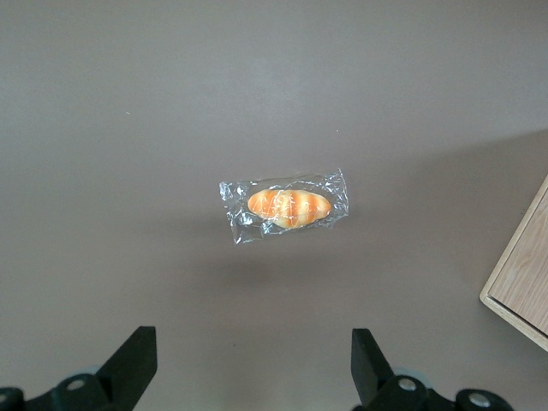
The distance from the camera to the surface at <139, 253> is 53.9 centimetres.
From where the picture was taken, the surface at <179, 375> is about 58.1 centimetres away.
Relative to the camera, the surface at <372, 223> sits at a depth of 54.9 centimetres.
From the viewpoint of this photo, the surface at <341, 300> is 56.6 centimetres away.
Measured from the camera, the surface at <288, 108> is 51.0 centimetres away.
The camera sees the surface at <314, 133> at a depth of 51.9 centimetres.
The surface at <279, 125> is at a depth of 51.4 centimetres.
